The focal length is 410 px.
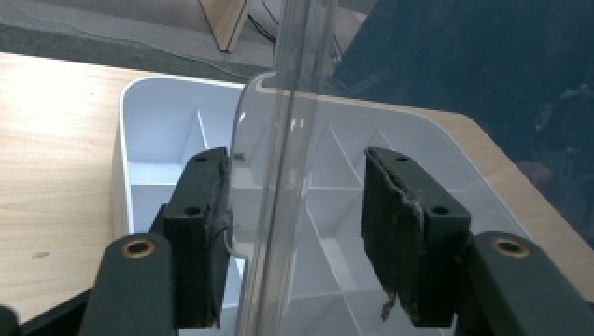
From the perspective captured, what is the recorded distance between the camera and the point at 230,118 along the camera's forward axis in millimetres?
319

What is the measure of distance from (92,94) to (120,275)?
1.094 ft

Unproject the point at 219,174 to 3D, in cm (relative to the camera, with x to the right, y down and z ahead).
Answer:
(-1.8, 0.1, 9.2)

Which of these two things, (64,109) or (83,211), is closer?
(83,211)

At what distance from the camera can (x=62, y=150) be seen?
292 millimetres

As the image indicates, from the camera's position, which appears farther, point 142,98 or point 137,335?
point 142,98

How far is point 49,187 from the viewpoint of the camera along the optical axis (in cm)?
26.8

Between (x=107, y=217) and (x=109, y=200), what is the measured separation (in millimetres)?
15

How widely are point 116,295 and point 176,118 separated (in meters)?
0.257

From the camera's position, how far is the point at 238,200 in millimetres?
98

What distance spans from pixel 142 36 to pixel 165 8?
28.4 cm

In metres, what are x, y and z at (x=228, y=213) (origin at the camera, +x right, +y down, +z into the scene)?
(-0.016, 0.011, 0.094)

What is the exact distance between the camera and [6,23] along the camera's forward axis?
48.51 inches

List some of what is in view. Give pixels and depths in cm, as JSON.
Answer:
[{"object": "box", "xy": [150, 114], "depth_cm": 28.6}]

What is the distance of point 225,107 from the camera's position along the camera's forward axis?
1.022 feet

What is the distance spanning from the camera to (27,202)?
0.832 ft

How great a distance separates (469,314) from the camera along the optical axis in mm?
72

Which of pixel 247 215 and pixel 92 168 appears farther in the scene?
pixel 92 168
